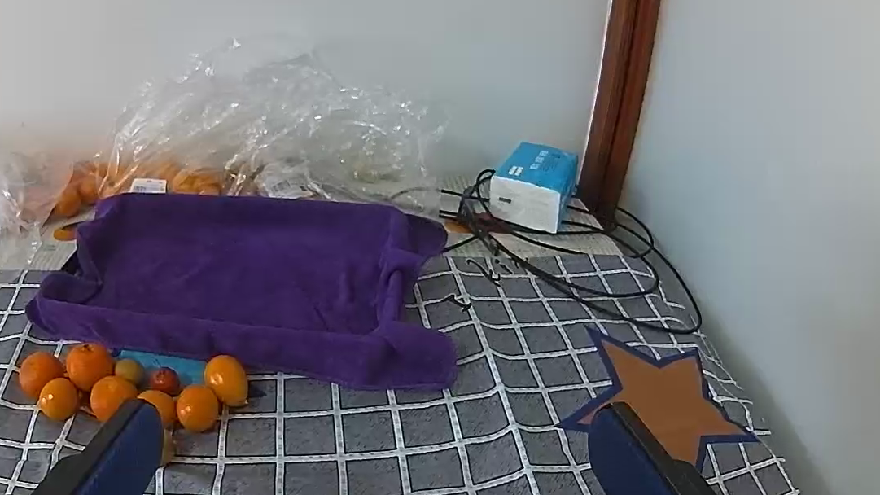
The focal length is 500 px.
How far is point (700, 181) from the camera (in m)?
0.514
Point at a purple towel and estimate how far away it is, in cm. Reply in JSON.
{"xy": [300, 287], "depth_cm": 47.3}
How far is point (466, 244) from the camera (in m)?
0.556
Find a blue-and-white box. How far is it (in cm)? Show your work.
Location: (531, 188)
Endpoints: (493, 174), (571, 196)
Size in pixels = √((571 − 493)² + (196 − 174)²) = 81 px
Actual size ≈ 9.6 cm
Distance from the camera = focal length × actual size ÷ size in pixels = 500 × 9.6 ÷ 81 = 59.3 cm
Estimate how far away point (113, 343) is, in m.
0.393
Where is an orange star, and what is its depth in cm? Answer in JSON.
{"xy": [667, 394], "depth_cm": 37.1}
